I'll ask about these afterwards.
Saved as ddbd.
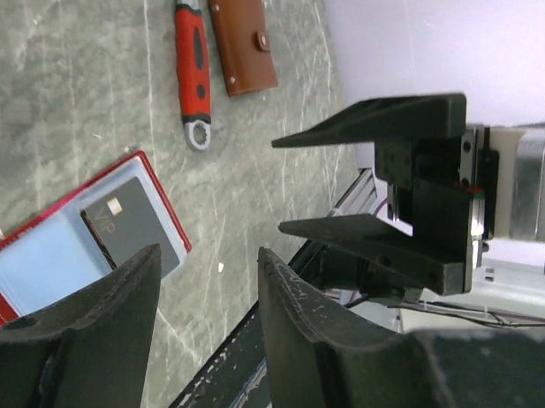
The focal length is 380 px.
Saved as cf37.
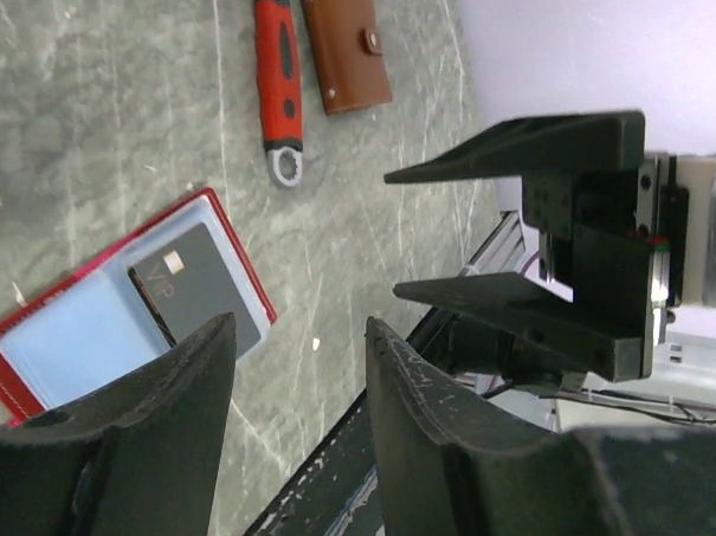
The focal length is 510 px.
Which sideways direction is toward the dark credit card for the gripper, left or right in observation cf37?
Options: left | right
left
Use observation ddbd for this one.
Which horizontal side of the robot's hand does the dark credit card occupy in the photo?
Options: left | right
left
